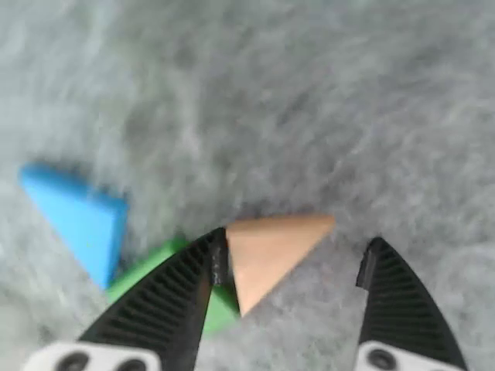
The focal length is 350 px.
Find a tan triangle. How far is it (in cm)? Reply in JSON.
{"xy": [267, 246], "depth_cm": 11.6}
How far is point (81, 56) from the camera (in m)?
0.10
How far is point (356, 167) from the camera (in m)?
0.11
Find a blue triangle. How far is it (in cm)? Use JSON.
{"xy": [88, 218], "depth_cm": 11.6}
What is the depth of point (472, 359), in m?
0.13
